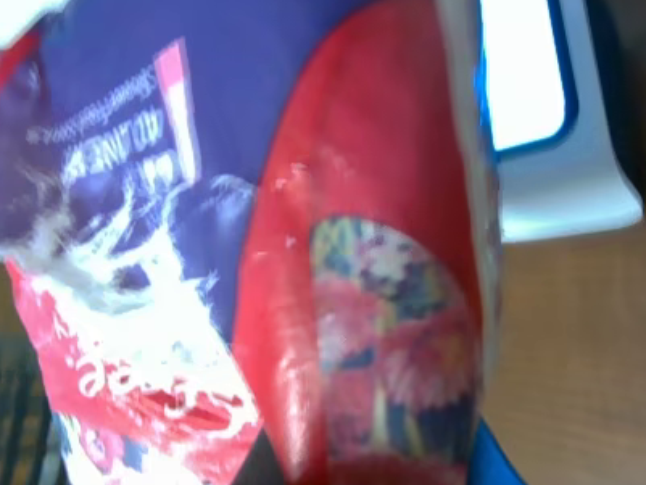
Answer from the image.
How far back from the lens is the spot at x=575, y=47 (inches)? 7.8 in
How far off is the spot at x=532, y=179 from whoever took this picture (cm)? 21.6 cm
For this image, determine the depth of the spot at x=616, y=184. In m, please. 0.202 m
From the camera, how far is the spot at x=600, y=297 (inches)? 9.7 in
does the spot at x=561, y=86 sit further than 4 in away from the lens yep
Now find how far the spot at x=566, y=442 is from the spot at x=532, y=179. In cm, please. 13.0 cm
